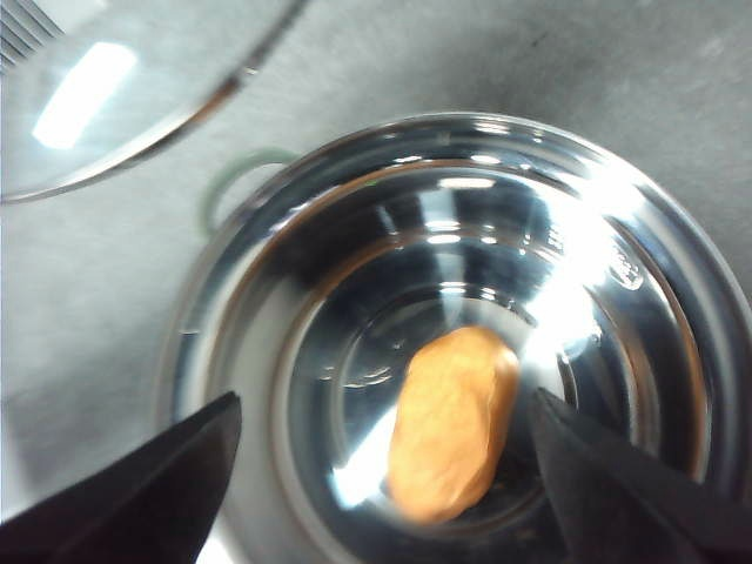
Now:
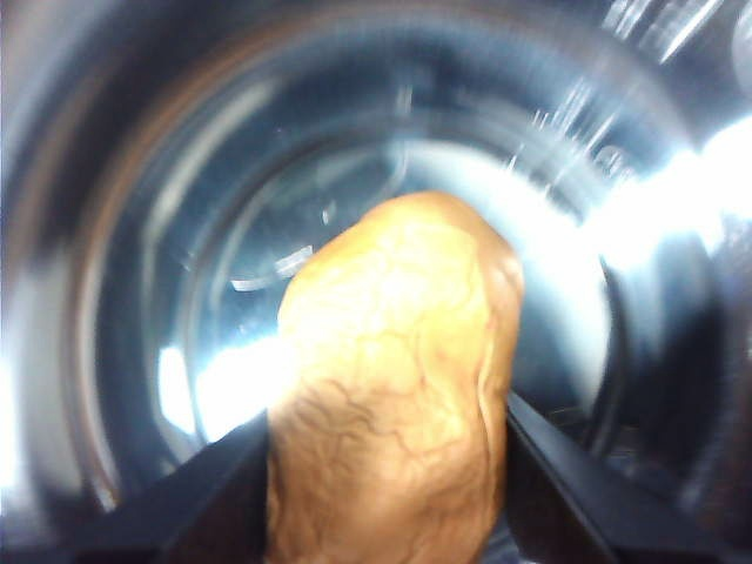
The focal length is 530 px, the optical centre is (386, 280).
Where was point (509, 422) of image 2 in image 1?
on the gripper
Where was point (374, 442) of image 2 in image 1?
[439, 411]
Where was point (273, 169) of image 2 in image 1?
[387, 304]
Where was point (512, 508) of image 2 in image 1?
on the gripper
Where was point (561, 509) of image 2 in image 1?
on the gripper
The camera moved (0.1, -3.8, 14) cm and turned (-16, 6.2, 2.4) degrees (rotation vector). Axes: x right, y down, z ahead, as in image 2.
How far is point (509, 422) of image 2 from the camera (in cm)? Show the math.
Same point in image 1: it moves with the camera, so can't triangulate
Depth ≈ 10.7 cm
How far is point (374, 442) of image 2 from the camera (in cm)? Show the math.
Same point in image 1: (439, 411)
Lens distortion: small
Without the rotation = (439, 411) rotated by (16, -6.2, -2.4) degrees = (383, 259)
Shift in y = 259 - 442 = -183 px
Pixels from centre = 259 - 280 = -21 px
Depth = (focal length × move down - pixels from centre × move ahead) / shift = (530 × (-3.8) - (-21) × 14) / (-183) = (-2014 - (-294)) / (-183) = -1720 / (-183) = 9.4 cm
